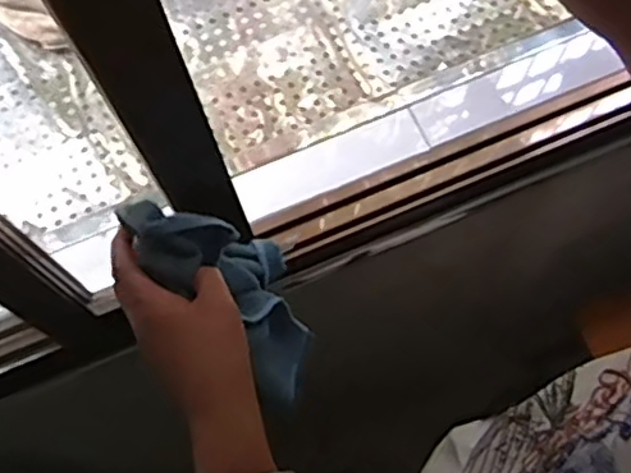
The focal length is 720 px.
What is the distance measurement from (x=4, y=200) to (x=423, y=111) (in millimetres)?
486

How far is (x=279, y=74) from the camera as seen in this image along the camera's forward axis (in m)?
0.85

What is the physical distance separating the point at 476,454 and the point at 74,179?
0.58 metres

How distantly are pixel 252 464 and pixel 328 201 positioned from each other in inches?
17.05

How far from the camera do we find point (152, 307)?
17.77 inches

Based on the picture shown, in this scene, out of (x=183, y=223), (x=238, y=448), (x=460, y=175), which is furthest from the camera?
(x=460, y=175)

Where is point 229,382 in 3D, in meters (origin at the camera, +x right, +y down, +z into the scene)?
(-0.051, 0.088, 0.432)

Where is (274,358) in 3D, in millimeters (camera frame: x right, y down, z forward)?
(-33, 98, 576)

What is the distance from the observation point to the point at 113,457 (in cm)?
123.9

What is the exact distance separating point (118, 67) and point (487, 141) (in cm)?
50.3

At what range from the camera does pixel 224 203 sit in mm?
562

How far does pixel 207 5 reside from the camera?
2.978ft

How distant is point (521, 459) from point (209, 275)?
0.734 feet

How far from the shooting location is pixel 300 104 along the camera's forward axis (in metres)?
0.84

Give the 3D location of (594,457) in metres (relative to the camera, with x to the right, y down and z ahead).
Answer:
(0.117, 0.092, 0.298)

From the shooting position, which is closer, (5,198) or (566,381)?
(566,381)

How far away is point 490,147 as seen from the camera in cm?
79.7

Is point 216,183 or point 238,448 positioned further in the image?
point 216,183

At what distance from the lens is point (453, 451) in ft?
1.70

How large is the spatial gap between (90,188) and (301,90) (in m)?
0.27

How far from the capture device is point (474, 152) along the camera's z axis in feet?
2.63

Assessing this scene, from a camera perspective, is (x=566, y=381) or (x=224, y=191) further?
(x=224, y=191)

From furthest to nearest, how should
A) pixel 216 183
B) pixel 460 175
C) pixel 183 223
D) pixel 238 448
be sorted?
pixel 460 175
pixel 216 183
pixel 183 223
pixel 238 448
